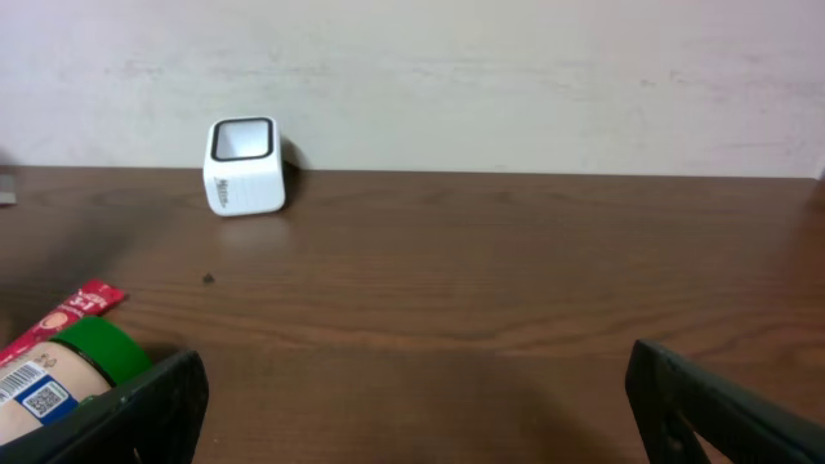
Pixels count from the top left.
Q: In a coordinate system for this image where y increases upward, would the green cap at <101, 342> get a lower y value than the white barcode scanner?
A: yes
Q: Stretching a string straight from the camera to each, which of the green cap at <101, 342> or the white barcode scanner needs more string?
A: the white barcode scanner
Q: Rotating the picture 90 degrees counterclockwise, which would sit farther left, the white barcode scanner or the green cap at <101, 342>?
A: the white barcode scanner
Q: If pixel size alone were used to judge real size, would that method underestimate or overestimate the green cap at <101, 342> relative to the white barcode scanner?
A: overestimate
